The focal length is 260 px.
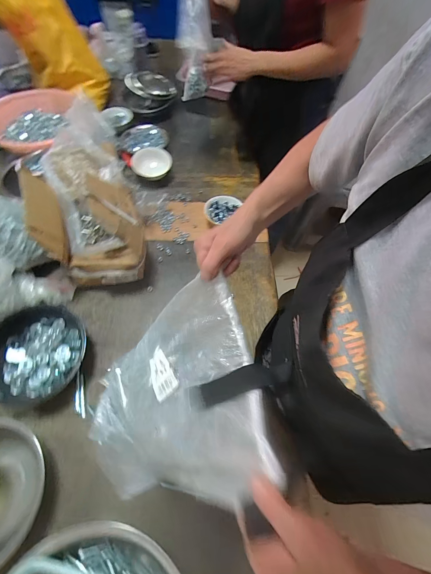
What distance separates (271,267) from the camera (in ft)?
2.649

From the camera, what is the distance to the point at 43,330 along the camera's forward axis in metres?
0.659

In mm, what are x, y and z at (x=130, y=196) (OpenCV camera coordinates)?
(-239, -256, 747)

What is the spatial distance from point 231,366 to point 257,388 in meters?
0.044

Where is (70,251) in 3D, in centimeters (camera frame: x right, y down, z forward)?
(-35.6, -8.6, 64.8)

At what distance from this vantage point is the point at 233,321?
360 mm

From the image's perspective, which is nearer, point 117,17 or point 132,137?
point 132,137

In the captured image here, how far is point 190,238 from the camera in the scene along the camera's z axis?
0.833 m

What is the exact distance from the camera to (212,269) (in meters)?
0.337

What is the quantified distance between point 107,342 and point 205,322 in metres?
0.421

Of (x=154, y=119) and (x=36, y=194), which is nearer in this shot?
(x=36, y=194)

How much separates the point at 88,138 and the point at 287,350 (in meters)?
0.672

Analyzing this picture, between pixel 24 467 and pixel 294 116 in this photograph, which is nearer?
pixel 24 467

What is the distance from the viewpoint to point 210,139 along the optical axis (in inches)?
42.17

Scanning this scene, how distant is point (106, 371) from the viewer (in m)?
0.633

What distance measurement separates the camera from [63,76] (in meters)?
0.910

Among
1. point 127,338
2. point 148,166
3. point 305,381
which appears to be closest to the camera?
point 305,381

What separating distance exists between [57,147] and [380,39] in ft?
4.166

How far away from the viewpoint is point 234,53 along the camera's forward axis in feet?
2.131

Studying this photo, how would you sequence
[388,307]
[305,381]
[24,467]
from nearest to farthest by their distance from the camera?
[388,307], [305,381], [24,467]

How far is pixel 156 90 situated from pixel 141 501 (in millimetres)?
1262

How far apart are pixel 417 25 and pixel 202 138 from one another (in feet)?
3.490

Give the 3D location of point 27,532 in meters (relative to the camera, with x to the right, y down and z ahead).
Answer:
(-0.337, 0.440, 0.474)
